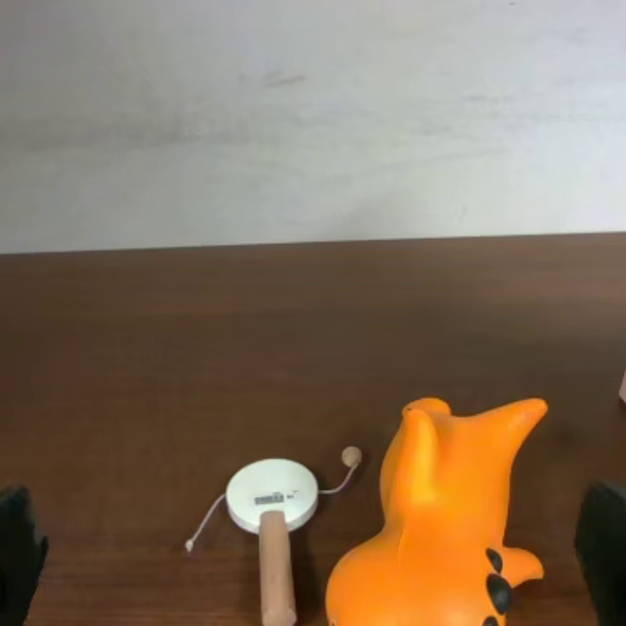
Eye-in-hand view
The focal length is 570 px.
**If the robot grabbed the wooden handle at (x=275, y=576) when it meant to grab the orange toy at (x=435, y=574), did it err to the left or right? Format: JSON**
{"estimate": "left"}

**If the wooden handle at (x=275, y=576) were pushed toward the left edge of the photo, would it get horizontally farther from the orange toy at (x=435, y=574)? Format: JSON**
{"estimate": "yes"}

